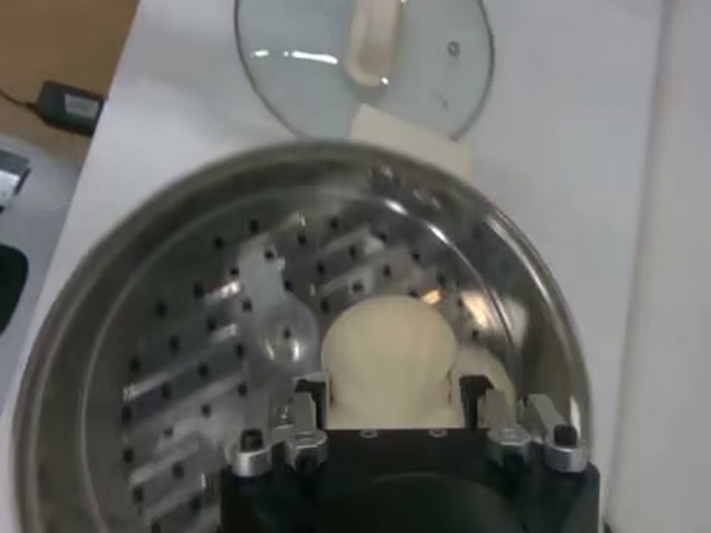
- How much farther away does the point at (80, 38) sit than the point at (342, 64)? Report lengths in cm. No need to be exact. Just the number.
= 66
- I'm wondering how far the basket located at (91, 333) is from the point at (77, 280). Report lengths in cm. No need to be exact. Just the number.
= 6
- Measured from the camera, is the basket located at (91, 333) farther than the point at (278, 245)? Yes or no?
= No.
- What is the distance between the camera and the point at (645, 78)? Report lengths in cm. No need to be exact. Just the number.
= 58
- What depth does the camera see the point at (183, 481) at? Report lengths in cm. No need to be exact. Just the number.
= 29
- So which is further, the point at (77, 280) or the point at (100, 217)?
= point at (100, 217)
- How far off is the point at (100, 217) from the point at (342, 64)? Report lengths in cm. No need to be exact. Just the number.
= 29
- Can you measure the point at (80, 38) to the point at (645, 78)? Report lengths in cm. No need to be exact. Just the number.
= 122
